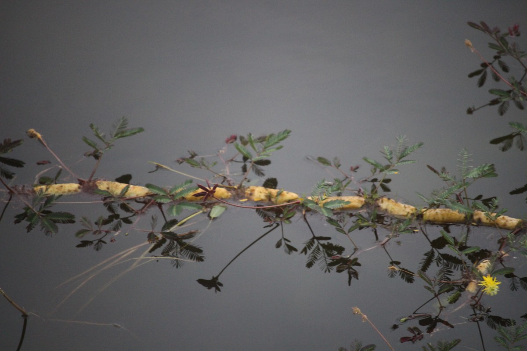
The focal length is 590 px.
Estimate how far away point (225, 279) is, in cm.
59.5
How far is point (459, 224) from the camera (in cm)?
69.8
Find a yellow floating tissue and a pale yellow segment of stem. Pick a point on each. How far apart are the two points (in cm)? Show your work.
Yellow floating tissue: pixel (119, 188), depth: about 72.2 cm
Pale yellow segment of stem: pixel (288, 195), depth: about 71.8 cm
Difference across the image: about 20.5 cm
Depth difference = 72.2 - 71.8 = 0.4 cm
Distance = sqrt(difference across the image^2 + depth difference^2) = sqrt(20.5^2 + 0.4^2) = 20.5 cm
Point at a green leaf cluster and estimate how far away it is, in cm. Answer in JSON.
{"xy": [460, 187], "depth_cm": 66.7}
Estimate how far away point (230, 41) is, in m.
0.91
